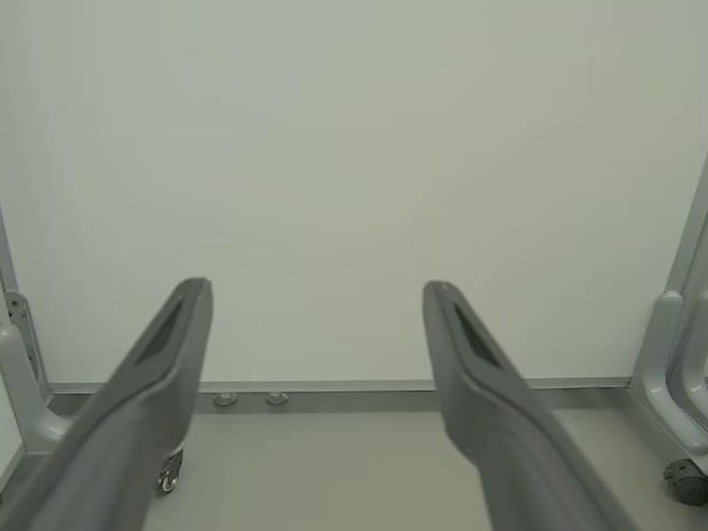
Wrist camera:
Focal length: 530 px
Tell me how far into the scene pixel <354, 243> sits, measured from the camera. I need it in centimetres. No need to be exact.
72 centimetres
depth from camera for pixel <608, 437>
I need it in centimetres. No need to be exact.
85 centimetres
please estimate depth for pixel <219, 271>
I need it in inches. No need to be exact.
28 inches
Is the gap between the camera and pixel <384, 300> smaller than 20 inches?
No
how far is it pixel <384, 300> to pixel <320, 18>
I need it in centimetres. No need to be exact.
38 centimetres
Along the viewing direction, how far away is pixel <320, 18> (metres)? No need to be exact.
0.60 metres
